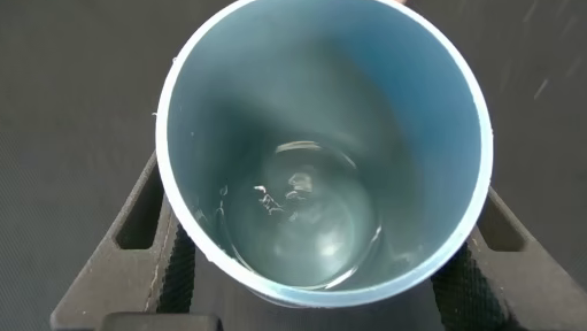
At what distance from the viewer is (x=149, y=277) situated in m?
0.08

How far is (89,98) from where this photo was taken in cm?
26.2

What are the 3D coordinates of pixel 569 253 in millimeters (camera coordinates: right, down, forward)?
(166, 53, 234)

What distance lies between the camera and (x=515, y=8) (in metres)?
0.28

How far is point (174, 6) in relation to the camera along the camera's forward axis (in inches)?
11.28

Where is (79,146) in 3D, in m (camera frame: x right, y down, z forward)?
(-0.151, -0.013, 0.251)

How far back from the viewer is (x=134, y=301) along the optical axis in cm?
7.2

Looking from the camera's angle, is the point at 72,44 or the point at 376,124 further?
the point at 72,44

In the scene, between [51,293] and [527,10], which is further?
[527,10]

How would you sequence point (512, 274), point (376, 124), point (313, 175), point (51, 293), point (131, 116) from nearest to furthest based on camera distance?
1. point (512, 274)
2. point (376, 124)
3. point (313, 175)
4. point (51, 293)
5. point (131, 116)

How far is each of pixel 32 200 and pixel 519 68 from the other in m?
0.35

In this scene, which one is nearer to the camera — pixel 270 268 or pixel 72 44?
pixel 270 268

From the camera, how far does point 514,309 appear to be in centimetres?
7.5

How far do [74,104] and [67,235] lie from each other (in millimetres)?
96

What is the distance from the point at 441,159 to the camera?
0.326 feet

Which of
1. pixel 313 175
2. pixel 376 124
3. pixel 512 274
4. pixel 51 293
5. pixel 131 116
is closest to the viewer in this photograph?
pixel 512 274

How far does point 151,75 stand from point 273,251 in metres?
0.19

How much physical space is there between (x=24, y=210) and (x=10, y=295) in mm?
54

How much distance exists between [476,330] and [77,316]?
0.08m

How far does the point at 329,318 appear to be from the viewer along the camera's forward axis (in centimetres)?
22.2

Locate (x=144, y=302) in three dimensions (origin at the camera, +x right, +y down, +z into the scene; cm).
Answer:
(-2.9, 2.7, 7.1)

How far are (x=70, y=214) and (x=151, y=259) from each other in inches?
7.72

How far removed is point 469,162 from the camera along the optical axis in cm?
8.6
